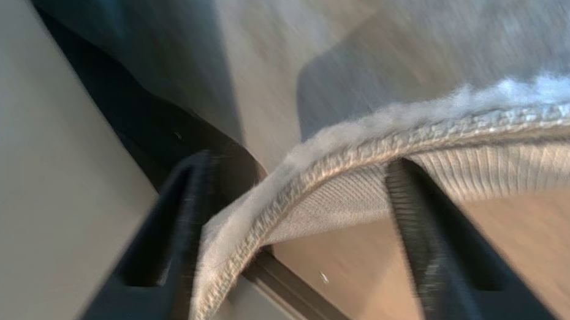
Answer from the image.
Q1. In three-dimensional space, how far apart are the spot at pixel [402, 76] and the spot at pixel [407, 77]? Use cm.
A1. 0.4 cm

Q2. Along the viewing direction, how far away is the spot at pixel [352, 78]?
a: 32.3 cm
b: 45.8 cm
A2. a

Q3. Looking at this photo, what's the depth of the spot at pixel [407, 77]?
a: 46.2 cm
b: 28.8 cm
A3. b

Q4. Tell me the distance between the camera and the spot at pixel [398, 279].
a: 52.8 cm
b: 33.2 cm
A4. a

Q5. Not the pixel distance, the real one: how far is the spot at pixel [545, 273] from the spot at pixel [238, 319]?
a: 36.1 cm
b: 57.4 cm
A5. b

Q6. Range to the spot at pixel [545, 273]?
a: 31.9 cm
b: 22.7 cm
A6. a

